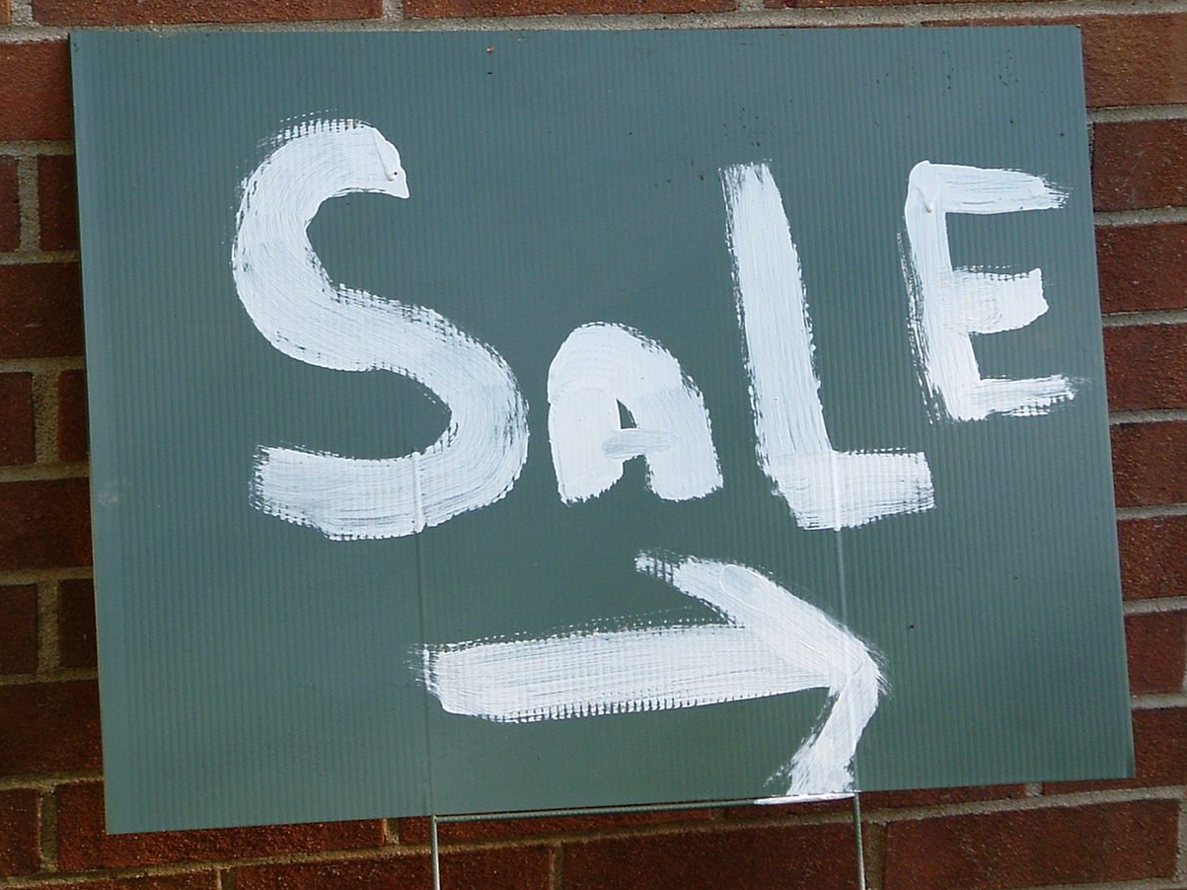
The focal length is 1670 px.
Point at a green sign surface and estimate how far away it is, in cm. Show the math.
Pixel: (595, 415)
Edges: (98, 415), (1100, 423)
Size in the image = √((1100 - 98)² + (423 - 415)²) = 1002 px
Real size ≈ 58.4 cm
Depth = focal length · real size / size in the image = 1670 · 58.4 / 1002 = 97.3 cm
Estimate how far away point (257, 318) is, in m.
0.957
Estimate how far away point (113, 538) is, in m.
0.935
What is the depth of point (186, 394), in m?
0.947
